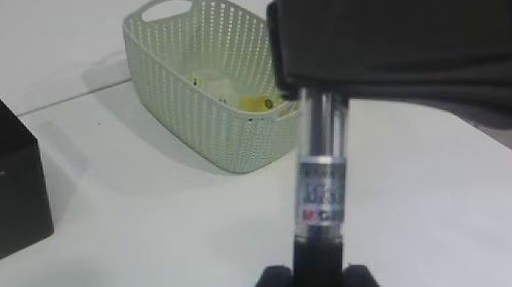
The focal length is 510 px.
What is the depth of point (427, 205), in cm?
55.5
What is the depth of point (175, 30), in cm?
59.5
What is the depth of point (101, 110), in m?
0.556
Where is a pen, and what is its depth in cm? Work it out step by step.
Position in the image: (317, 237)
Endpoints: (292, 262), (341, 264)
Size in the image = √((341 - 292)² + (264 - 262)²) = 49 px
Actual size ≈ 1.0 cm
Depth = focal length · actual size / size in the image = 510 · 1.0 / 49 = 10.4 cm
